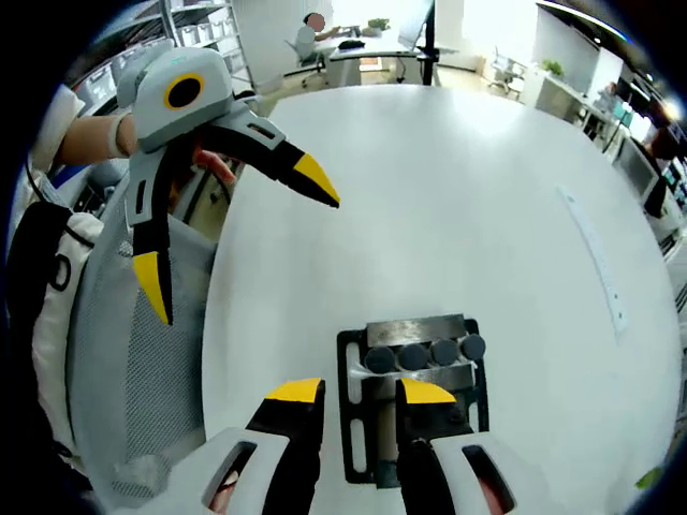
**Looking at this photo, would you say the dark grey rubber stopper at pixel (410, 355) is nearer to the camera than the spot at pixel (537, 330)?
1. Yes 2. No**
1

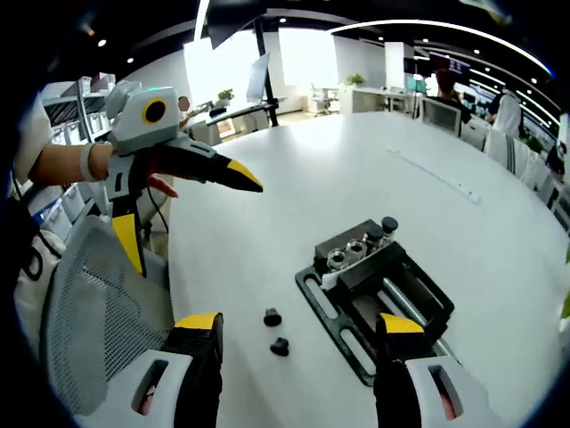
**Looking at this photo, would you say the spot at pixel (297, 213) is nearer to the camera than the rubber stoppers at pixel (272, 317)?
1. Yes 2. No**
2

